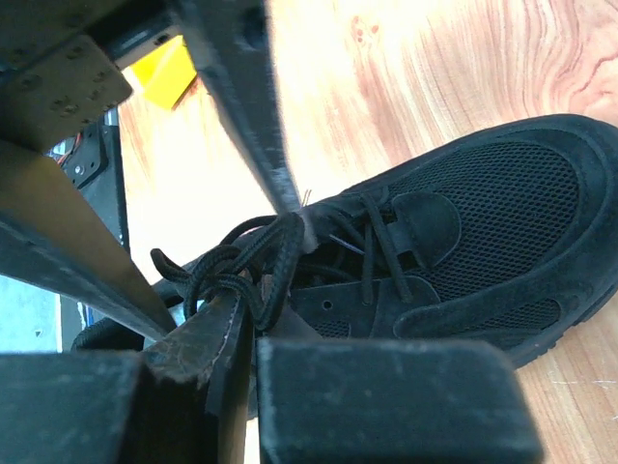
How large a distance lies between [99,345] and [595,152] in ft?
0.778

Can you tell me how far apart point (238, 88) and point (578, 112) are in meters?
0.183

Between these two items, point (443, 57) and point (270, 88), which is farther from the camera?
point (443, 57)

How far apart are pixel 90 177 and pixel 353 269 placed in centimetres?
37.6

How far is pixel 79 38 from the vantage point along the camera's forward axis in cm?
9.2

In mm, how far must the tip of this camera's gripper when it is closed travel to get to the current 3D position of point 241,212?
171

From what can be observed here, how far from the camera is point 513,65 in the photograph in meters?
0.226

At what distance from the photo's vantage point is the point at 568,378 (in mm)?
192

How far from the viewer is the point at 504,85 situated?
0.743ft

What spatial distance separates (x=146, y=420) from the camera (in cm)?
4.1

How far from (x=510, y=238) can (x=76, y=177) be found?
45.2 cm

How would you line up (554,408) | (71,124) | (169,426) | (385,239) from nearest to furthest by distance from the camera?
1. (169,426)
2. (71,124)
3. (385,239)
4. (554,408)

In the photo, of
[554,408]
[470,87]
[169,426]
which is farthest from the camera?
[470,87]

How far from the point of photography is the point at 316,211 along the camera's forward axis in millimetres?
182

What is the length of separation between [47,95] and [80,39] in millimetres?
21

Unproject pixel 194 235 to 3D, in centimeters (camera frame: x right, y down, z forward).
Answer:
(-9.6, 0.3, 33.8)

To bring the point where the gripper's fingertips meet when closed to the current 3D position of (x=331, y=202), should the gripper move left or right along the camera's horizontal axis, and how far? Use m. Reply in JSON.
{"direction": "right", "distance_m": 0.029}

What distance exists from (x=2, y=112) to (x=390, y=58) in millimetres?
227

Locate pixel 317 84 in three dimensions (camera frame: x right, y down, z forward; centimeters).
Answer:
(0.5, -10.4, 29.5)

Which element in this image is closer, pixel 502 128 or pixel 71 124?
pixel 71 124

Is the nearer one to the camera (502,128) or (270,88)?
(270,88)

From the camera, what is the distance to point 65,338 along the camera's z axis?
41.6cm

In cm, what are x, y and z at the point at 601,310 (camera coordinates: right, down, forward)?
(12.6, 3.4, 19.0)

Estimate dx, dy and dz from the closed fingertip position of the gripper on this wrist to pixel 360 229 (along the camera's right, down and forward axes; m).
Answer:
(0.040, -0.018, 0.025)

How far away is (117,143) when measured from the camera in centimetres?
43.1

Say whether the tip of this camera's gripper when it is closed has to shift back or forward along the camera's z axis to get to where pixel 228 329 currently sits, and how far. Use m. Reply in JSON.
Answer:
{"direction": "back", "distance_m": 0.058}

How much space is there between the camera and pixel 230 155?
0.330 metres
